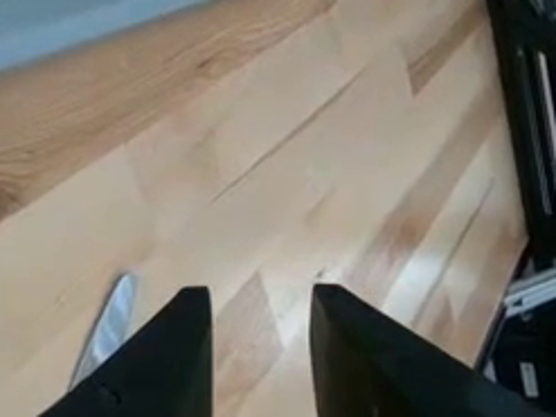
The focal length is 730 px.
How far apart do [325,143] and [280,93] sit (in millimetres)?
51

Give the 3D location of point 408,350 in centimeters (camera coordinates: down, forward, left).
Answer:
(1.6, 8.5, -1.4)

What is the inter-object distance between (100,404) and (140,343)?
16mm

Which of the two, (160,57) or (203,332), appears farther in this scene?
(160,57)

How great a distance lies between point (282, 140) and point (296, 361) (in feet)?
0.363

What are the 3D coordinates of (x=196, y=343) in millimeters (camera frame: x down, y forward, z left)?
(16, 84, 10)

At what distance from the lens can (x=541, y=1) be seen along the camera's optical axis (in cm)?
68.7

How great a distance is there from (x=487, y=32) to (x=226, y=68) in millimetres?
420

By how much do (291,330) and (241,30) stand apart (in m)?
0.148

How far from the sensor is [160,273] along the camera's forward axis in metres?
0.282

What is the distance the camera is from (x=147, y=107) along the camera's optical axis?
0.278 meters

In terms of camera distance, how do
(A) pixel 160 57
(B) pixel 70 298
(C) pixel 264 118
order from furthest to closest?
(C) pixel 264 118 > (A) pixel 160 57 > (B) pixel 70 298

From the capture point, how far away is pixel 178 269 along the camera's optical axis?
0.292 meters

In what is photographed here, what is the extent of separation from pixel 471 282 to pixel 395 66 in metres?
0.212

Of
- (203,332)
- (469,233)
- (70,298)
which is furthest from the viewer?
(469,233)

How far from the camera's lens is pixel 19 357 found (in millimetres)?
223

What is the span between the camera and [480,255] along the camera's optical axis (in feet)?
2.102

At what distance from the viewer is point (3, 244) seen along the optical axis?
0.219 m

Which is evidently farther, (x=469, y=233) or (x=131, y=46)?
(x=469, y=233)

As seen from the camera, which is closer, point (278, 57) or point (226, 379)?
point (226, 379)

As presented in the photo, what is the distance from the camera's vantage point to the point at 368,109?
45.2 cm

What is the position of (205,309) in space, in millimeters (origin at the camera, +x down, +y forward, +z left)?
(14, 98, 10)

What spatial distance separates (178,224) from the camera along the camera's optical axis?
0.960 ft
